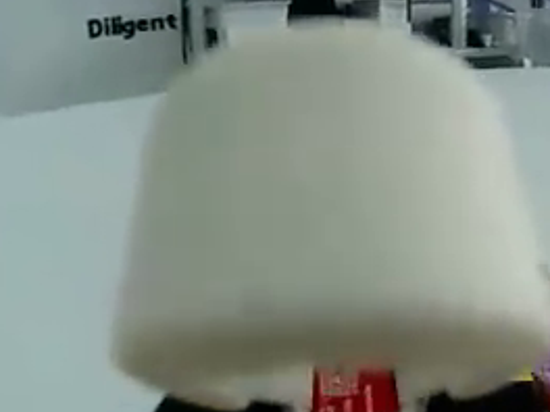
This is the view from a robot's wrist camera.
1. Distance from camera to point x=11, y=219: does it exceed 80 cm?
no
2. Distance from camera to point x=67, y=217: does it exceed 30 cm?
yes
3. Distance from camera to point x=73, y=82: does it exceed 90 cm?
yes
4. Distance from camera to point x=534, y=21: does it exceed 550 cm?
no
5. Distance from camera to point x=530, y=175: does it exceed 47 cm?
no
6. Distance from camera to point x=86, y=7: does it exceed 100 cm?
yes
